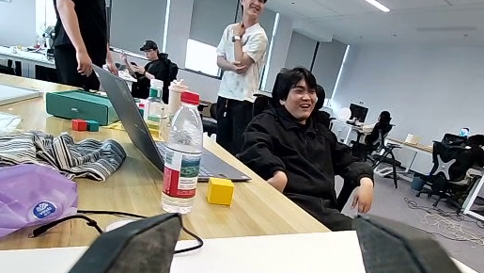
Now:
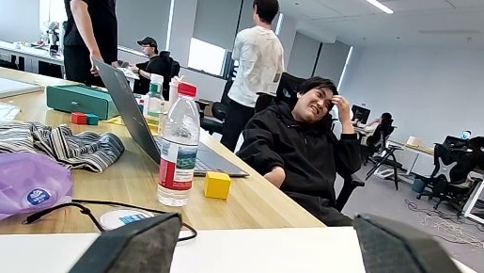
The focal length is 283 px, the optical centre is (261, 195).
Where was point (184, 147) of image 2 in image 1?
[188, 155]
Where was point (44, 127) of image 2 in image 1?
[46, 136]
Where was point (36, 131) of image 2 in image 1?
[38, 140]
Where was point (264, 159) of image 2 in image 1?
[265, 164]
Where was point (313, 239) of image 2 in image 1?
[316, 244]
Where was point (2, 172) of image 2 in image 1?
[7, 186]
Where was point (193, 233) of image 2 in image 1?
[199, 243]
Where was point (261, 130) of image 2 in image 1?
[260, 133]
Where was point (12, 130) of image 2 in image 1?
[15, 140]
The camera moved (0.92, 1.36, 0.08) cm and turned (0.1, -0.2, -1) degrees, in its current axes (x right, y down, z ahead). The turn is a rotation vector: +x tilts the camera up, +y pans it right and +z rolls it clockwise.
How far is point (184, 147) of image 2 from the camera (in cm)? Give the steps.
Match in image 1: (188, 155)
Lens distortion: small
Corrected for the turn = (188, 155) rotated by (-0.1, 0.2, 1) degrees = (190, 154)
Disparity in y = 154 - 147 = 7 px, too small to triangulate
Estimated depth: about 52.0 cm
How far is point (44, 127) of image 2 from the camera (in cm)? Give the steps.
Match in image 1: (46, 136)
Lens distortion: small
Corrected for the turn = (46, 136) rotated by (-0.1, 0.2, 1) degrees = (49, 133)
Disparity in y = 133 - 127 = 6 px, too small to triangulate
Estimated depth: about 62.1 cm
